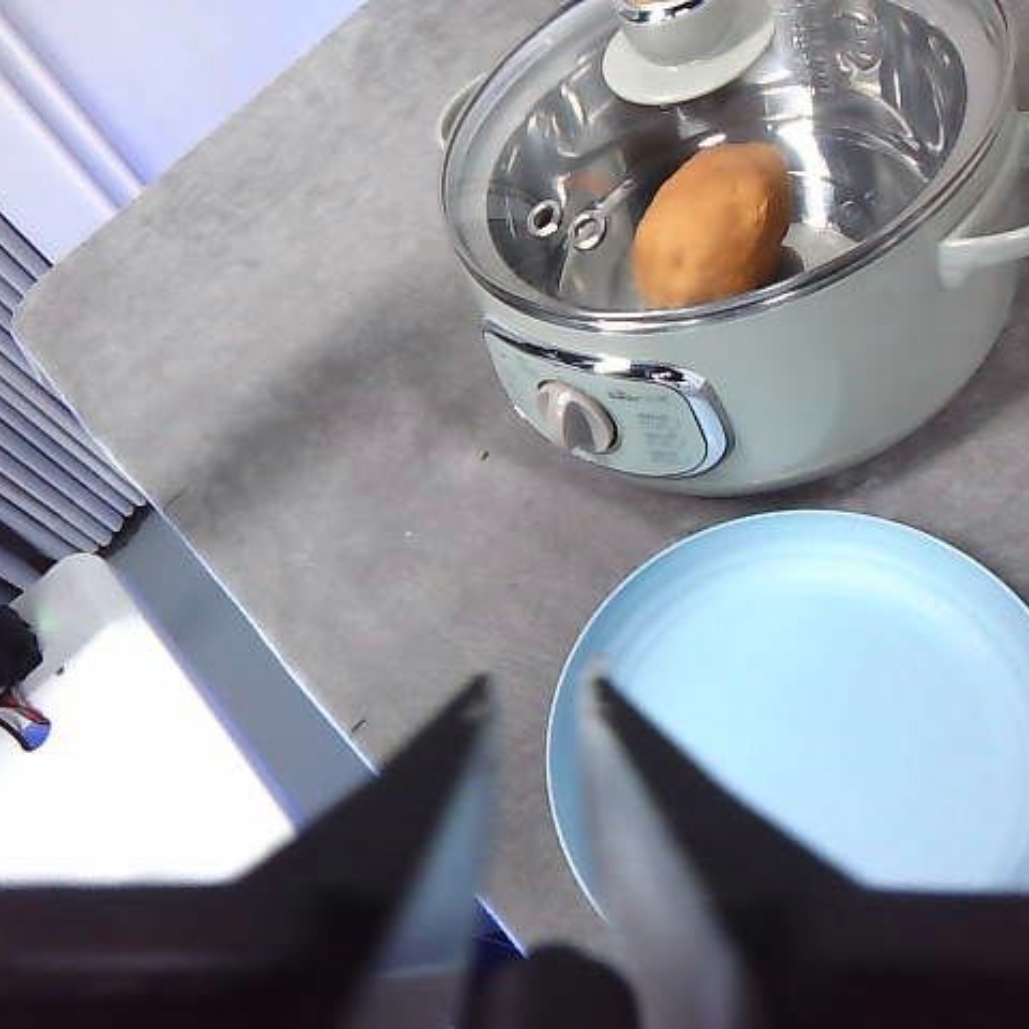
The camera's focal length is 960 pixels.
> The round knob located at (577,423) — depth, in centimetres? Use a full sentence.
The depth of the round knob located at (577,423) is 40.8 cm.
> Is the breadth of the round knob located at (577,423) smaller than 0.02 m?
no
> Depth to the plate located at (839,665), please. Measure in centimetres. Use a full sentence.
The distance between the lens and the plate located at (839,665) is 39.8 cm.
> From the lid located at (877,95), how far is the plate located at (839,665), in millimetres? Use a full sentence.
A string stretched from the lid located at (877,95) to the plate located at (839,665) would measure 267 mm.
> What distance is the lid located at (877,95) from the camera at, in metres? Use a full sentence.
Looking through the camera, the lid located at (877,95) is about 0.455 m away.
